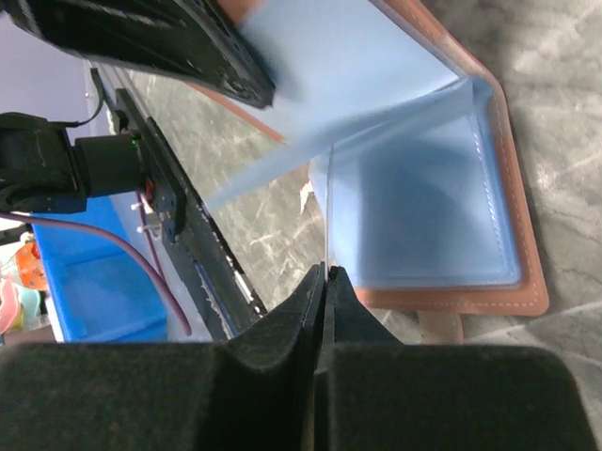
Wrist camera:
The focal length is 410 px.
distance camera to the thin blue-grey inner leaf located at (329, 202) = 7.9 in
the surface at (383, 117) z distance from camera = 6.0 in
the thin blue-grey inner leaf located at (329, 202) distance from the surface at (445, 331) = 3.2 in
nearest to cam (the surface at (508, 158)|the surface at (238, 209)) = The surface at (508, 158)
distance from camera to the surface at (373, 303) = 7.0 in
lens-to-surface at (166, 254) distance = 20.0 in
